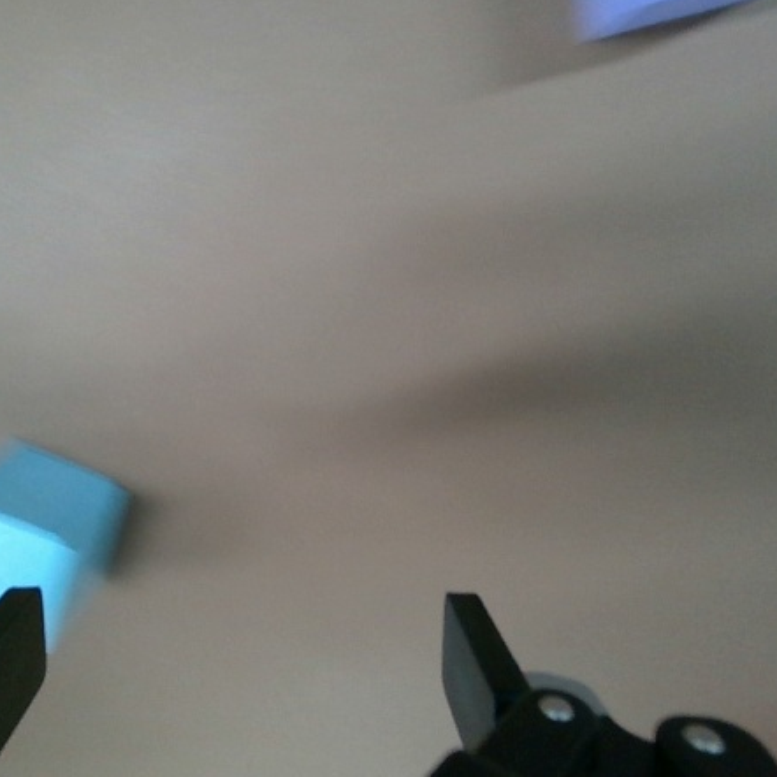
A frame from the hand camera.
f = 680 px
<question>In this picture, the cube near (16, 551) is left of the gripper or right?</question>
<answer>left</answer>
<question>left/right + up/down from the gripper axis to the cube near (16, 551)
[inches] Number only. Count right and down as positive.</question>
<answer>-4.4, 1.6</answer>
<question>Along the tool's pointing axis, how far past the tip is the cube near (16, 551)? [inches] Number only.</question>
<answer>5.3</answer>
